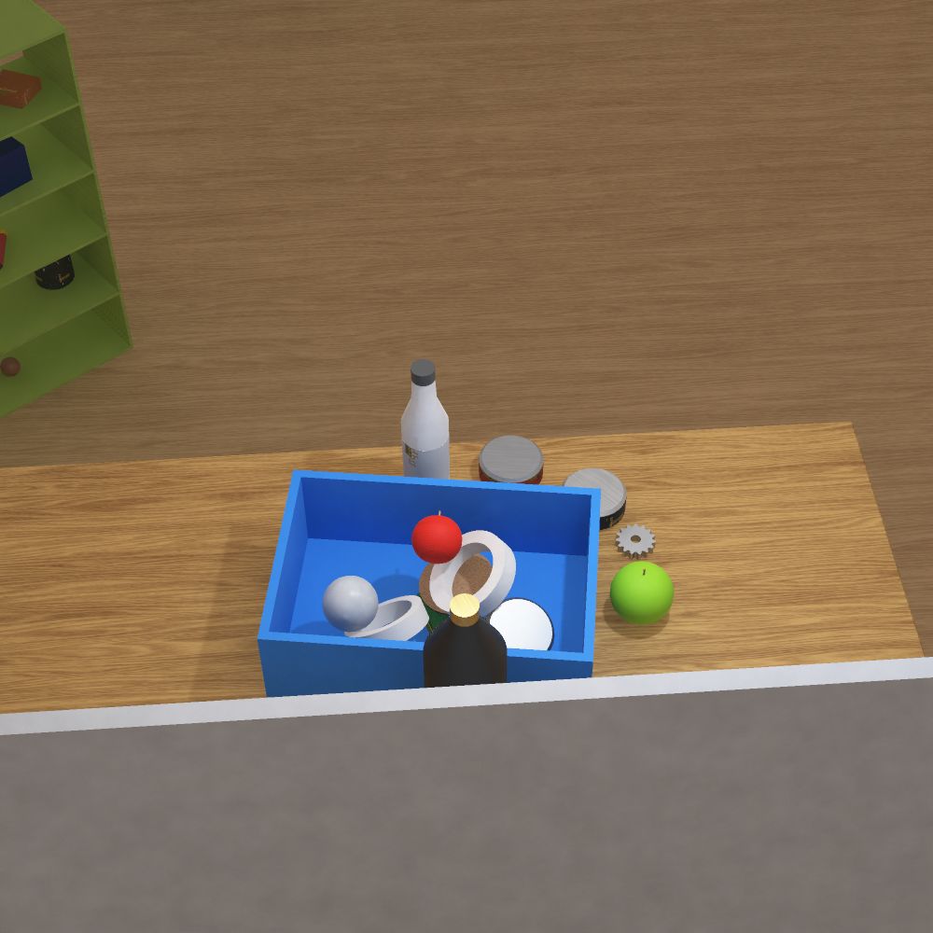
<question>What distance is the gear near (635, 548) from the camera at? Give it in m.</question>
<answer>2.13m.</answer>
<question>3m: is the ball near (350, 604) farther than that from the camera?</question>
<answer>No.</answer>
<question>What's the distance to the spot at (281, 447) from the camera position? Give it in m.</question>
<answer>3.52m.</answer>
